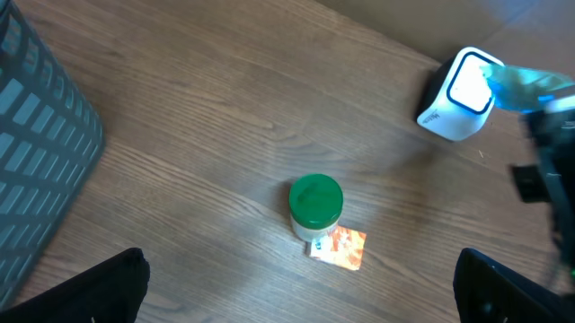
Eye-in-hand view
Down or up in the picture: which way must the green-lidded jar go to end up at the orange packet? down
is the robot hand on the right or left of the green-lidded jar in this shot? left
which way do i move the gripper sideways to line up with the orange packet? right
